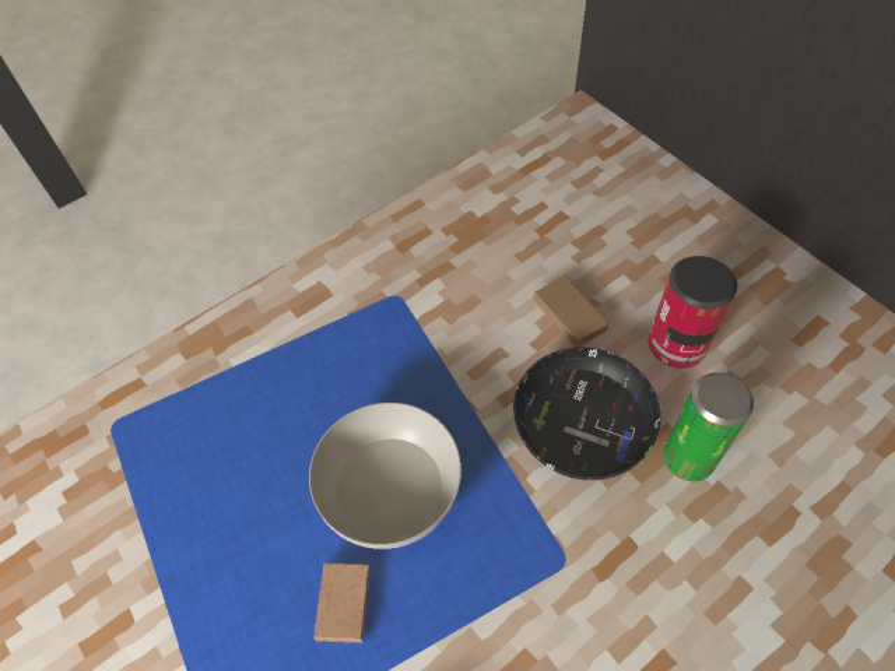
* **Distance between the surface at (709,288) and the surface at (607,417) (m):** 0.169 meters
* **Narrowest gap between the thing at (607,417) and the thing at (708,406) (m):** 0.011 meters
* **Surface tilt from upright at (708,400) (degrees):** 89°
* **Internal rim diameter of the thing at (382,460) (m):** 0.144 meters
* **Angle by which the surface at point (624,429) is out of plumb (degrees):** 90°
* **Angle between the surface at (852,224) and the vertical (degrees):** 0°
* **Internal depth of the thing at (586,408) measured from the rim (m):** 0.026 meters
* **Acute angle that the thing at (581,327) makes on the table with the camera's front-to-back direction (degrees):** 29°
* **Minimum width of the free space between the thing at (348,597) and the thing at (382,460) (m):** 0.017 meters
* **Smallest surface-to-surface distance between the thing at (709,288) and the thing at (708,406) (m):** 0.079 meters
